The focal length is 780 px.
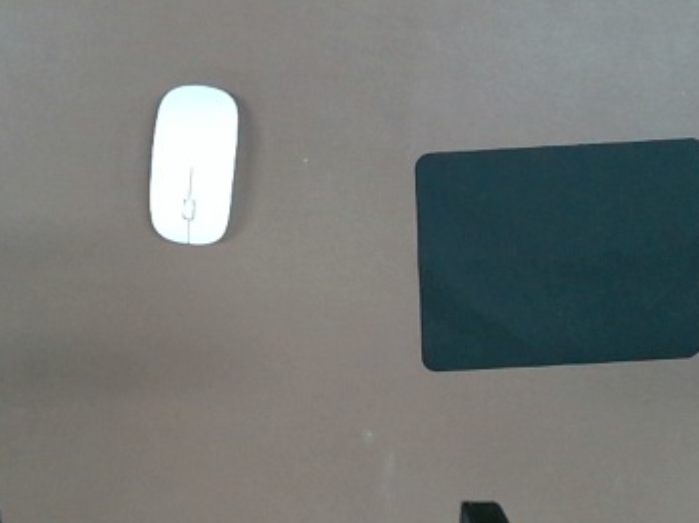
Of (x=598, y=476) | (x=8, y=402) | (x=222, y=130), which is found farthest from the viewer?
(x=598, y=476)

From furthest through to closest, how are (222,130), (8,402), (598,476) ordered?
1. (598,476)
2. (8,402)
3. (222,130)

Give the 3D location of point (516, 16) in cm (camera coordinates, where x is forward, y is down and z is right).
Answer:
(53.8, -16.9, 11.4)

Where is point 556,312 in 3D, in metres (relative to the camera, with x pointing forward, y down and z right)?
(0.582, 0.037, 0.150)

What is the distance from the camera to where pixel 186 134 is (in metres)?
0.53

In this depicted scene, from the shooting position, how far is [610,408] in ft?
1.97

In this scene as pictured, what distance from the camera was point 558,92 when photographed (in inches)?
21.68

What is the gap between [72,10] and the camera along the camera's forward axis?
51.3 centimetres

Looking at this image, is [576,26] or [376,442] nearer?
[576,26]

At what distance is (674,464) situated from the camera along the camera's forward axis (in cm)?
61.2

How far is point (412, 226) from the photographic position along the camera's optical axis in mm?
565

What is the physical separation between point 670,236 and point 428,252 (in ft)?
0.57

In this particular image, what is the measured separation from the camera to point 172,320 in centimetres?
56.3

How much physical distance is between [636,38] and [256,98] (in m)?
0.27

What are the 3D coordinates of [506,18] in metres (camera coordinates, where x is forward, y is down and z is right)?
(0.538, -0.168, 0.107)

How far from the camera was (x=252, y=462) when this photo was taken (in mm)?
589

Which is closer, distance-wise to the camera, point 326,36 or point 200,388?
point 326,36

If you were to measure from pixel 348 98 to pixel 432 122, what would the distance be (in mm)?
62

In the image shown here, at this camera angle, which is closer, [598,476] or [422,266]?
[422,266]

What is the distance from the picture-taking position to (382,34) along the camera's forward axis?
535 mm

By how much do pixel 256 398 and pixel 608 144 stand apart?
1.025 feet

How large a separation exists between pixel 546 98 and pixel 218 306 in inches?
10.87

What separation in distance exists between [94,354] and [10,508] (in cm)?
14.3
